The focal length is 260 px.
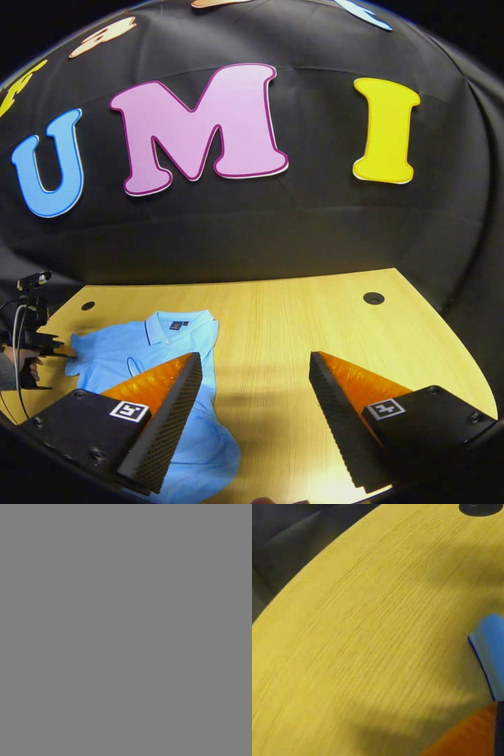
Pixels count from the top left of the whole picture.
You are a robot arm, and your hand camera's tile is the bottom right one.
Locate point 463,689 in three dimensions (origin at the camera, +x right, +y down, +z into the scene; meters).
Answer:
(0.053, 0.045, 0.159)

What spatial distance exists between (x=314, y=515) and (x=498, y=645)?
455mm

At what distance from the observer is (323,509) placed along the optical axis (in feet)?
1.480

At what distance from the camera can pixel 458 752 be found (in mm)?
94

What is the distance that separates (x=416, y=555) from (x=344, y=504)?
294mm

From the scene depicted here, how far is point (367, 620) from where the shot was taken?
0.715 feet

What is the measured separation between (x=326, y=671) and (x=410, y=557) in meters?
0.140

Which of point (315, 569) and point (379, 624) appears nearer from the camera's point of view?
point (379, 624)

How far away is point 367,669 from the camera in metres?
0.195

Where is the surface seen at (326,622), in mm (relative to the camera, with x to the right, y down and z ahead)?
(-48, -6, 238)

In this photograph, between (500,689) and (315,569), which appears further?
(315,569)

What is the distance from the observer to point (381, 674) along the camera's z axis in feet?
0.614

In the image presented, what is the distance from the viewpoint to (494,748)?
0.091m

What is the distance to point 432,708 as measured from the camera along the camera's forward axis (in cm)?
16.2

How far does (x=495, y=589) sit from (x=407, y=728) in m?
0.135

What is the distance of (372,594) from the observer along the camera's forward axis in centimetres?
23.2

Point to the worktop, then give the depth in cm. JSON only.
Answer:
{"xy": [363, 619], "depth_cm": 22.0}

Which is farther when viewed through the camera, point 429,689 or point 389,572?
point 389,572
